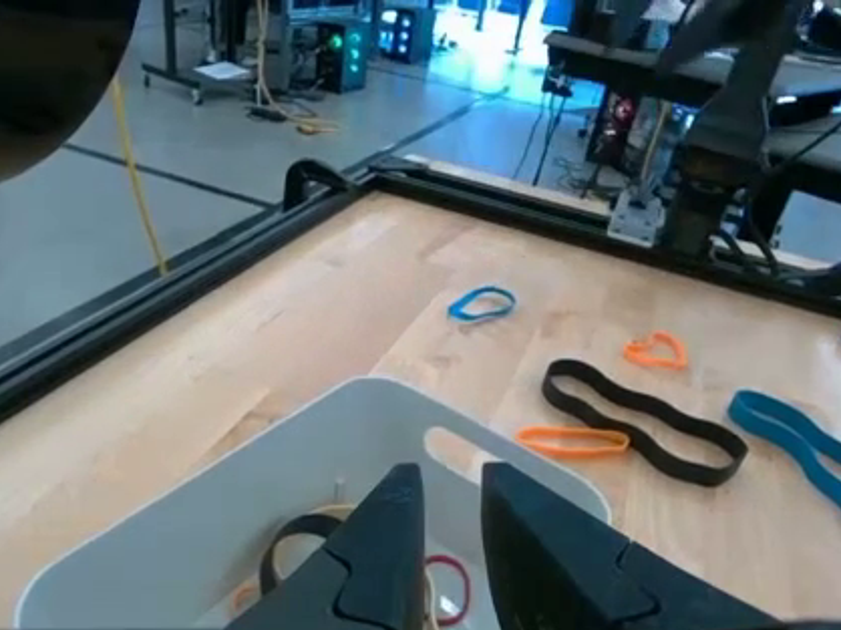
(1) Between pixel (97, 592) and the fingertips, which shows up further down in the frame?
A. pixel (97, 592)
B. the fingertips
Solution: A. pixel (97, 592)
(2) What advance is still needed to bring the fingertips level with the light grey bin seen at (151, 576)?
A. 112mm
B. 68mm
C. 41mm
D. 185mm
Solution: A. 112mm
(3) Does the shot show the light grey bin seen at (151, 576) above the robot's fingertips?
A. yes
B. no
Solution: B. no
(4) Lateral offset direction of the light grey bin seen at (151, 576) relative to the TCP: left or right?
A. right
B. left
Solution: B. left
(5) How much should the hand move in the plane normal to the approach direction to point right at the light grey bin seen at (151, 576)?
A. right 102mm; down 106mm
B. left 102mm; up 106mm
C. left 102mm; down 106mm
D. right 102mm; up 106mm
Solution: C. left 102mm; down 106mm
